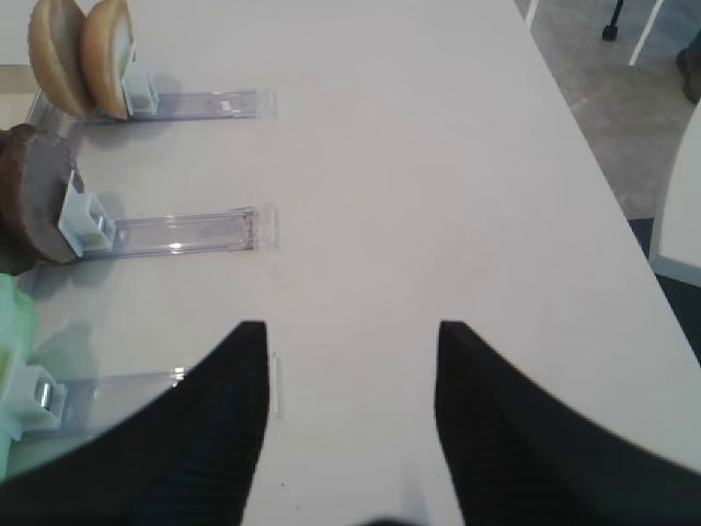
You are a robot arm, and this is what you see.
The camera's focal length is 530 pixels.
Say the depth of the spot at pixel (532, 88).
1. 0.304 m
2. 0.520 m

2. 0.520 m

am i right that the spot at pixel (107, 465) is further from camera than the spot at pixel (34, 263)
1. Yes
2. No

2. No

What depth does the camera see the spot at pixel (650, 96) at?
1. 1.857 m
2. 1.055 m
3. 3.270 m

1. 1.857 m

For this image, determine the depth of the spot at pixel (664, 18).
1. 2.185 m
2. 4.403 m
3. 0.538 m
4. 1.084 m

1. 2.185 m

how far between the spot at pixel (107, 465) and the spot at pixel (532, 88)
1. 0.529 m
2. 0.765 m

1. 0.529 m

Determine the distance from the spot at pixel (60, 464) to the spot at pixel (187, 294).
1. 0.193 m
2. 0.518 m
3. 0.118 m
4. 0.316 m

4. 0.316 m

